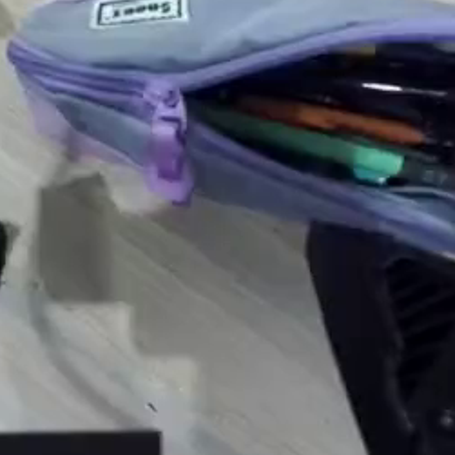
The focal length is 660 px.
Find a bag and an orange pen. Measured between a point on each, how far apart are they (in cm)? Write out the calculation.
Bag: at (209, 82), depth: about 22.1 cm
Orange pen: at (301, 115), depth: about 28.2 cm
Difference across the image: about 4.5 cm
Depth difference = 28.2 - 22.1 = 6.1 cm
Distance = sqrt(difference across the image^2 + depth difference^2) = sqrt(4.5^2 + 6.1^2) = 7.6 cm
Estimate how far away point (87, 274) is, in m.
0.337
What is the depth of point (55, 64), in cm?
24.4
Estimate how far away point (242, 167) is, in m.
0.225
